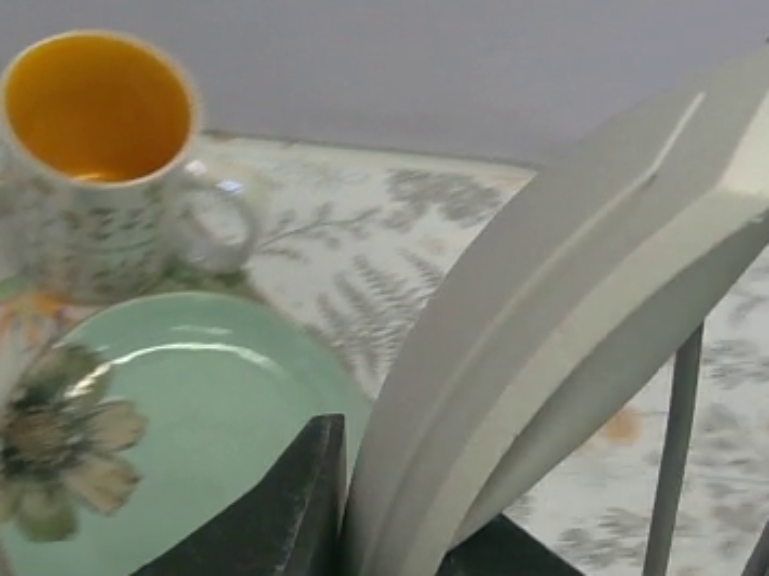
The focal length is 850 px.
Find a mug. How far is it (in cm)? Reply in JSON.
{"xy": [98, 111], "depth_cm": 41.8}
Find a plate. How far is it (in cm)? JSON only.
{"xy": [154, 414], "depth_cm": 44.5}
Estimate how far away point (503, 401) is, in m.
0.083
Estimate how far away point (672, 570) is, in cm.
51.7
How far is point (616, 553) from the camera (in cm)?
51.0
